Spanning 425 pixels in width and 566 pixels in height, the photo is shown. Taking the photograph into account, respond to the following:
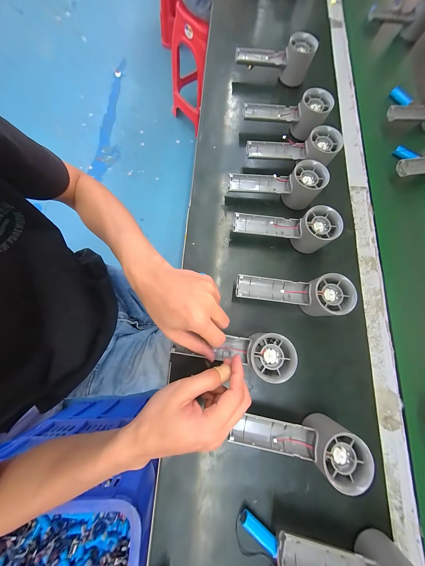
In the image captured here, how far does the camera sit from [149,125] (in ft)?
3.94

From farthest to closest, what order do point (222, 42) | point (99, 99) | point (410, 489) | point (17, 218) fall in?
1. point (99, 99)
2. point (222, 42)
3. point (410, 489)
4. point (17, 218)

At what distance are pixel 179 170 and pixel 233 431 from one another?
1.25 meters

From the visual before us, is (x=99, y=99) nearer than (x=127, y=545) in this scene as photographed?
No

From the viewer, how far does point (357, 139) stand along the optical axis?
388mm

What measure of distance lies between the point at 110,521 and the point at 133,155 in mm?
1548

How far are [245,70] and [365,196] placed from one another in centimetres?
38.3

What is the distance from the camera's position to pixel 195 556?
0.22 meters

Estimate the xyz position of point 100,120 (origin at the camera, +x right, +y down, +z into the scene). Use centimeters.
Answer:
(-69.4, -100.9, 114.0)

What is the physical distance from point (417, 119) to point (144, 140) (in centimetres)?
126.4

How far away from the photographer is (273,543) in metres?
0.22

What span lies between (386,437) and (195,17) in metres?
1.52

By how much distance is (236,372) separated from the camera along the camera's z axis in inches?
7.91

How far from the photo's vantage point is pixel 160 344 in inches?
15.71

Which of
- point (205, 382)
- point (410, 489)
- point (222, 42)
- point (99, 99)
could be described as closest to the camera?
point (205, 382)

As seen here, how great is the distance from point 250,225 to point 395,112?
0.41 metres

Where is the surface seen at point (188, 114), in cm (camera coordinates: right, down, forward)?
(-14.7, -103.9, 113.5)

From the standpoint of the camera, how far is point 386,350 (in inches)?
11.39

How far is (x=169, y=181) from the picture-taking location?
3.725 feet

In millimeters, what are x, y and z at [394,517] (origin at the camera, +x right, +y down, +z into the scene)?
(237, 304, 239)

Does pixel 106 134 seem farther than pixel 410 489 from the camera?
Yes

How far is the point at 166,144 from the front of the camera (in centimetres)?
117.9

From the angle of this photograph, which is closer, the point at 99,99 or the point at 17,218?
the point at 17,218
